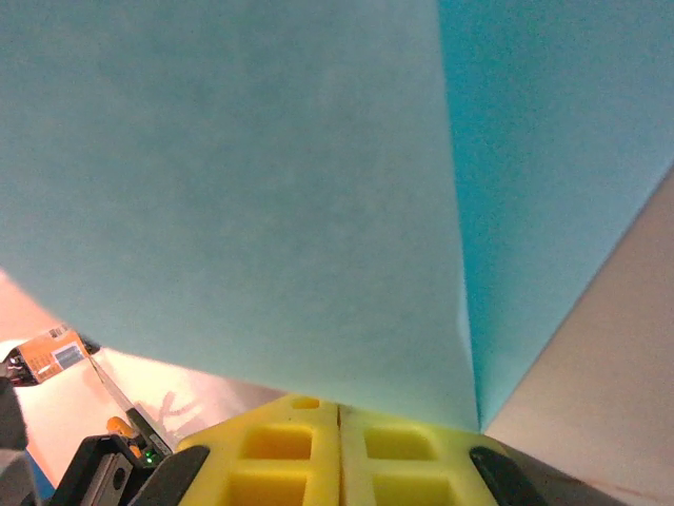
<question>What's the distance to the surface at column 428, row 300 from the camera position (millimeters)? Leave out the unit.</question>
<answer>60</answer>
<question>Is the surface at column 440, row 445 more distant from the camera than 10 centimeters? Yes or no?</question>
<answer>No.</answer>
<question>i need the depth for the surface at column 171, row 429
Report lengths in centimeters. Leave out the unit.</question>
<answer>34.8</answer>
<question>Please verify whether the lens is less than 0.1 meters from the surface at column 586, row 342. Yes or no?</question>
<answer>Yes.</answer>
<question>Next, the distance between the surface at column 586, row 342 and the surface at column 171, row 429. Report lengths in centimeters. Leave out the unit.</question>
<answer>37.2</answer>
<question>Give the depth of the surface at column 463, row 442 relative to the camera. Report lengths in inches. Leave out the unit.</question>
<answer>2.6</answer>
